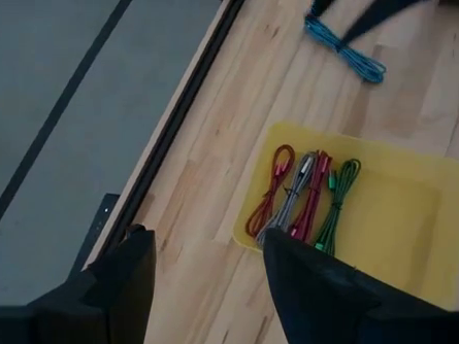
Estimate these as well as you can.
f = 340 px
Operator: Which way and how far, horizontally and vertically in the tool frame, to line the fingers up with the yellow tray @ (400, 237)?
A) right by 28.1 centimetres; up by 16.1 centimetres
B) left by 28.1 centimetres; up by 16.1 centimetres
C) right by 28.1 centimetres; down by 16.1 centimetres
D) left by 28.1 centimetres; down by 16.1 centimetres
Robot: C)
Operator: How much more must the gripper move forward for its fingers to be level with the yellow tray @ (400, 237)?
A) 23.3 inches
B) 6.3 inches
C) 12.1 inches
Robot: C)
